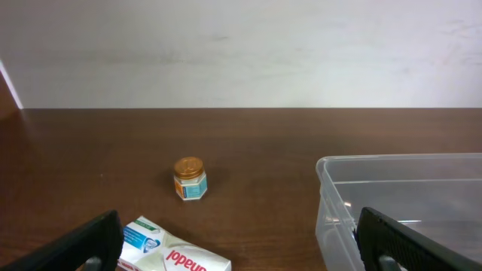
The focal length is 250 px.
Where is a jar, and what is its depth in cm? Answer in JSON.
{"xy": [190, 174], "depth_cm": 32.4}
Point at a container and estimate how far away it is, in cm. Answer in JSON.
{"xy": [422, 187], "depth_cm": 28.9}
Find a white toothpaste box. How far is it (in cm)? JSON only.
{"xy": [156, 251], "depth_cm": 23.9}
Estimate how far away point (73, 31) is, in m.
0.542
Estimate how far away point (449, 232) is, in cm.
29.8
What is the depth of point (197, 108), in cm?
63.4
